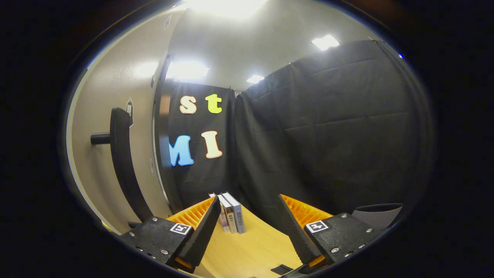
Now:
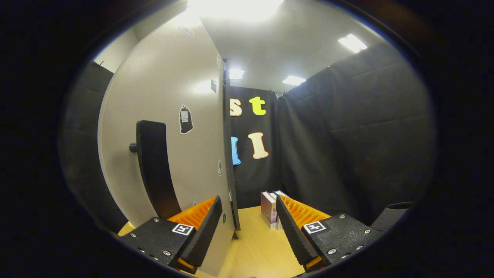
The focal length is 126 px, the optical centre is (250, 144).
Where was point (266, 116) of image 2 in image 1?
[222, 114]
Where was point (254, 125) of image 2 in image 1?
[208, 123]
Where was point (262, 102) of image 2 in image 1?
[219, 100]
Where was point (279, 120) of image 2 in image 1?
[235, 118]
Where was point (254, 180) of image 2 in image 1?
[209, 180]
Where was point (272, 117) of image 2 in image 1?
[228, 115]
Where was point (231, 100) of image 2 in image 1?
[186, 97]
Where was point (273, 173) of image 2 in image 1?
[229, 173]
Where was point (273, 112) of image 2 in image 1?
[229, 110]
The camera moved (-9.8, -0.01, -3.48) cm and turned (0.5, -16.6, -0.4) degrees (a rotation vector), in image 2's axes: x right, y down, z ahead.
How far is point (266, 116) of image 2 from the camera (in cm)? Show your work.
In image 1: (222, 114)
Lens distortion: too large to triangulate
Estimated depth ~ 141.5 cm
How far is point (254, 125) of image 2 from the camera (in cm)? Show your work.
In image 1: (208, 123)
Lens distortion: small
Without the rotation = (208, 123) rotated by (-0.5, 16.6, 0.4) degrees = (246, 125)
Disparity in x = 246 - 254 = -8 px, too small to triangulate
Estimated depth ~ 134.5 cm
